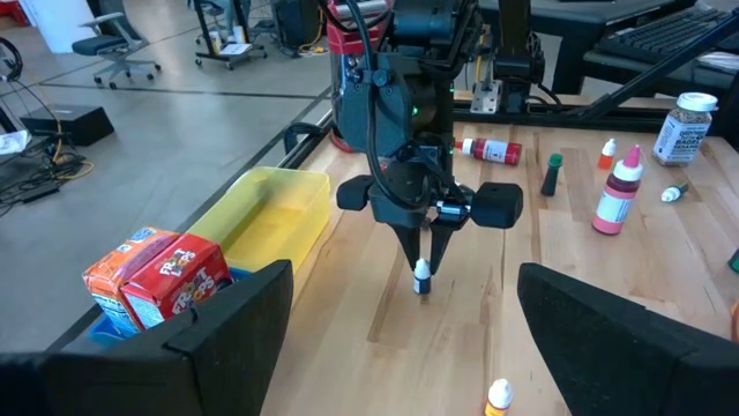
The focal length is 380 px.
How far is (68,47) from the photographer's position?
3.514m

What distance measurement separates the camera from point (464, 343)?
343mm

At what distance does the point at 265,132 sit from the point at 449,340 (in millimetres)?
2207

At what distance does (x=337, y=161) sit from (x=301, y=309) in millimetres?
264

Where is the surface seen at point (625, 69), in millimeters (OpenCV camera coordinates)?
(444, -251, 649)

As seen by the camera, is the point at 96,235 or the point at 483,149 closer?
the point at 483,149

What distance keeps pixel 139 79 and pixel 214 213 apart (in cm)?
350.1

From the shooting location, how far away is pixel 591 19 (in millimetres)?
664

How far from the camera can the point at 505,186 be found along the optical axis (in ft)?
1.022

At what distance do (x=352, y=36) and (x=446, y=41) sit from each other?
0.216 ft

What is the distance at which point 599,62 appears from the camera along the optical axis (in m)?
0.678

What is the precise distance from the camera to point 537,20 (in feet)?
2.384

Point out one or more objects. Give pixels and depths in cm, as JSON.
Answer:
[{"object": "tiny bottle", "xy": [424, 281], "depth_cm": 37.4}, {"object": "red box", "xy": [174, 272], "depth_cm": 30.5}]

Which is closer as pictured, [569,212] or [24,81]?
[569,212]

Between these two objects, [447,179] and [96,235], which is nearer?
[447,179]

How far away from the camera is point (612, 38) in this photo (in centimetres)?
65.7

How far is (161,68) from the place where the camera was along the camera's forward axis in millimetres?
3353

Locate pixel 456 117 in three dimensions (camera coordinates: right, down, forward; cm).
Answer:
(14.5, -16.4, 64.3)
